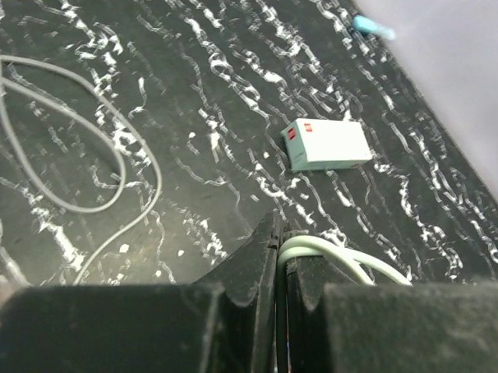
1. the small white box broader than 120 mm
Answer yes or no.
No.
2. how far away is the small white box from the camera in this shot
[mm] Tell me briefly.
Around 442 mm.
